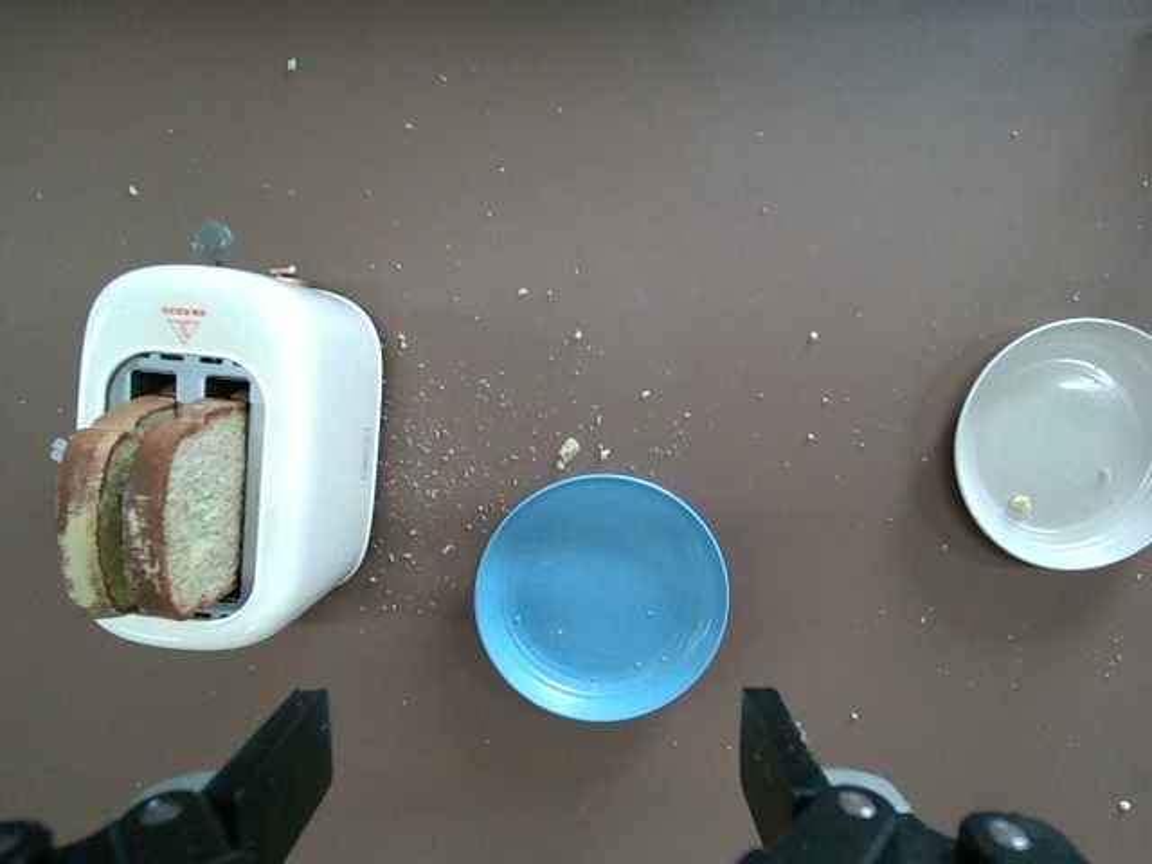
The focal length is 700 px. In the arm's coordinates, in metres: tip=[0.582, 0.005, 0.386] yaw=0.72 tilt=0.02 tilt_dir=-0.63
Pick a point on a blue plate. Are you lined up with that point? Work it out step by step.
Blue plate: pixel (602, 580)
Going straight down, the gripper lands at: (567, 463)
Gap right in the picture ≈ 0.025 m
Gap up in the picture ≈ -0.095 m
Picture right, in the arm's axes = (cos(yaw), sin(yaw)) = (cos(0.72), sin(0.72)) = (0.752, 0.659)
Picture up, in the arm's axes = (-sin(yaw), cos(yaw)) = (-0.659, 0.752)
Move = gap right × picture right + gap up × picture up = 0.025 × (0.752, 0.659) + (-0.095) × (-0.659, 0.752) = (0.081, -0.055) m
Target = tip + move = (0.582, 0.005) + (0.081, -0.055) = (0.663, -0.050) m
Length of the move = √(0.081² + (-0.055)²) = 0.098 m
Lined up (within 0.02 m)? 0.098 ≥ 0.02, so no
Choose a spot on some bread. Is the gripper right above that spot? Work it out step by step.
Bread: pixel (101, 450)
Going straight down, the gripper lands at: (567, 463)
Gap right in the picture ≈ -0.218 m
Gap up in the picture ≈ 0.042 m
Picture right, in the arm's axes = (cos(yaw), sin(yaw)) = (cos(0.72), sin(0.72)) = (0.752, 0.659)
Picture up, in the arm's axes = (-sin(yaw), cos(yaw)) = (-0.659, 0.752)
Move = gap right × picture right + gap up × picture up = -0.218 × (0.752, 0.659) + 0.042 × (-0.659, 0.752) = (-0.192, -0.112) m
Target = tip + move = (0.582, 0.005) + (-0.192, -0.112) = (0.390, -0.107) m
Length of the move = √((-0.192)² + (-0.112)²) = 0.222 m
Lined up (within 0.02 m)? 0.222 ≥ 0.02, so no
